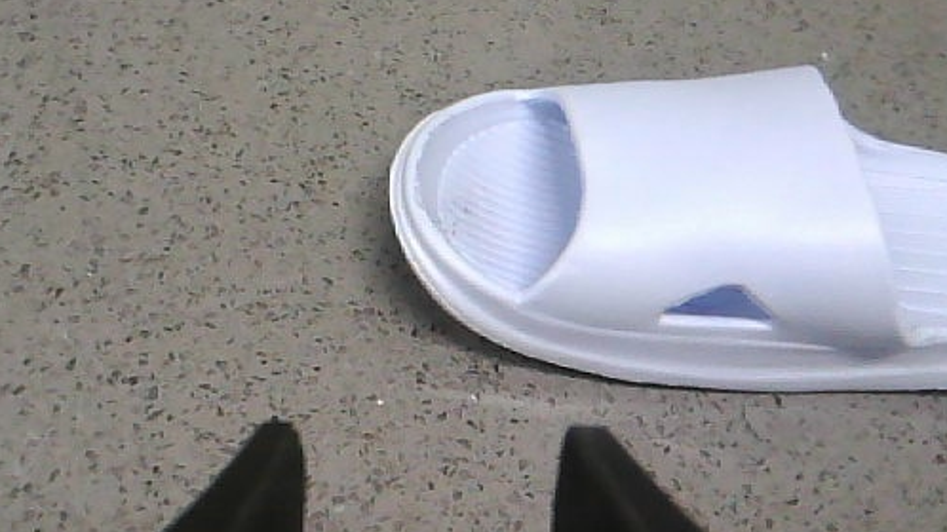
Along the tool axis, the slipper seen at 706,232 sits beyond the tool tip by 0.128 meters.
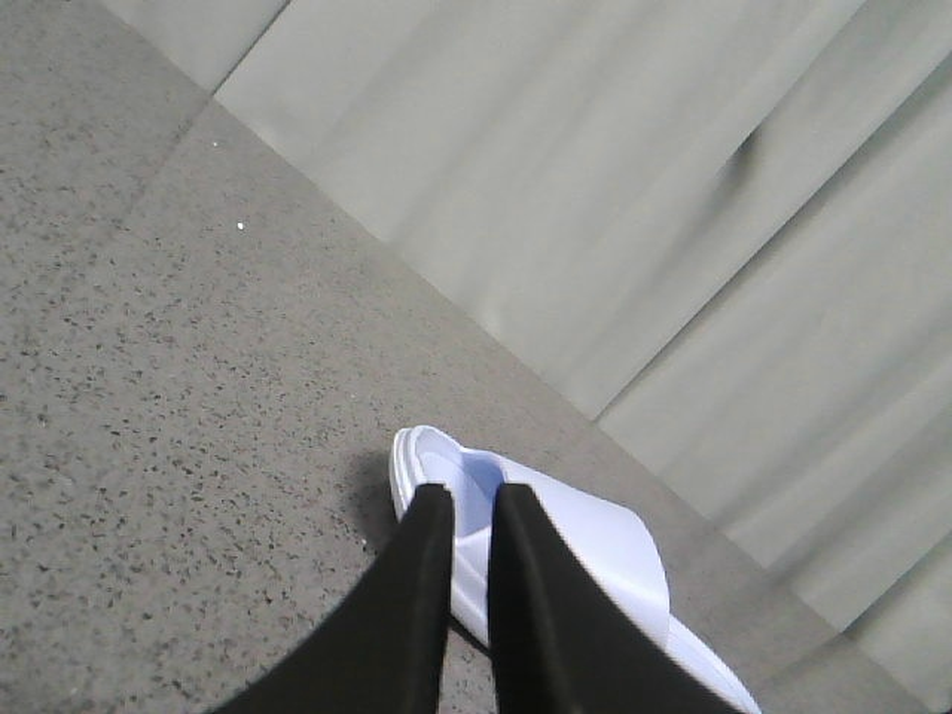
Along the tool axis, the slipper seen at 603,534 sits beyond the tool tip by 0.169 meters.
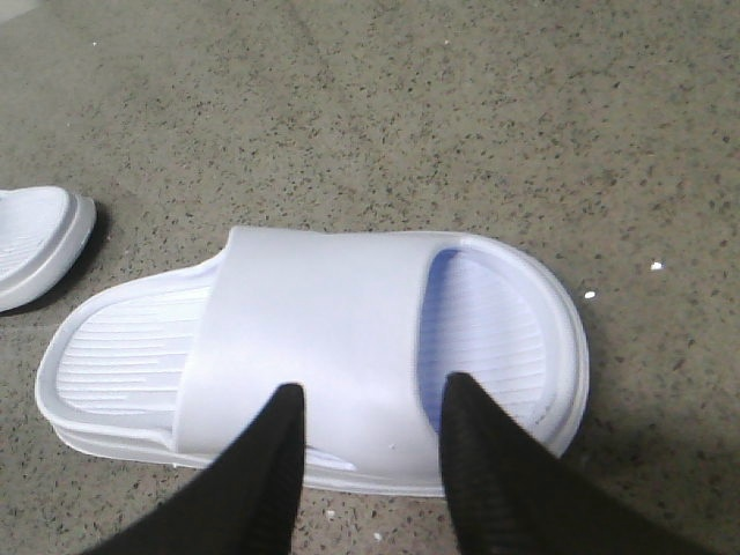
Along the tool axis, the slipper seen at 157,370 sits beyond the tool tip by 0.110 meters.
